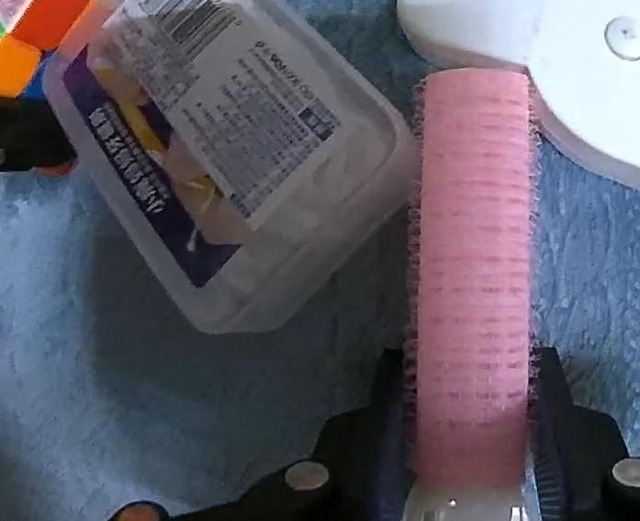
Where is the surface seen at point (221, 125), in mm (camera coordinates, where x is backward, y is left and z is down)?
(-109, 20, -26)

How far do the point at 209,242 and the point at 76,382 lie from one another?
0.266 ft

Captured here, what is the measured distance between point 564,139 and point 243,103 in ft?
0.218

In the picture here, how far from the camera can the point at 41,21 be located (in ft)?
0.399

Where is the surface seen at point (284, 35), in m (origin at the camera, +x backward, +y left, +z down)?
(-0.108, 0.009, -0.044)

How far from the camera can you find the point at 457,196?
0.102m

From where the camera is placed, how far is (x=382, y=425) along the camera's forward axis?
9.1cm

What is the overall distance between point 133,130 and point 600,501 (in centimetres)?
11.1

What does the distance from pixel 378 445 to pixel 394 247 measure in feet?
0.177

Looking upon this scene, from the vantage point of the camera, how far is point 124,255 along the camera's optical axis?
15.2 centimetres

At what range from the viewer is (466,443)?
0.312 feet

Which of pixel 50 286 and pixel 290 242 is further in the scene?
pixel 50 286

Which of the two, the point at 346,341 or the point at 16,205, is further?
the point at 16,205

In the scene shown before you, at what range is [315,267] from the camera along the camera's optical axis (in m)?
0.111

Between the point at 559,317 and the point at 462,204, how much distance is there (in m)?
0.038

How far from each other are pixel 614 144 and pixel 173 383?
121 millimetres

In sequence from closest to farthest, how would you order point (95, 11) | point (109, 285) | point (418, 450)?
point (418, 450), point (95, 11), point (109, 285)

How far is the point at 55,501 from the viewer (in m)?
0.157

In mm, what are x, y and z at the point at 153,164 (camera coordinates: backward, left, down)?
(-114, 35, -19)

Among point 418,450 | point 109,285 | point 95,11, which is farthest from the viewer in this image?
point 109,285

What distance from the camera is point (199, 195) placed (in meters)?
0.109

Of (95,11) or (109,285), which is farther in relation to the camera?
(109,285)

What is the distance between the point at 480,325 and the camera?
0.098m
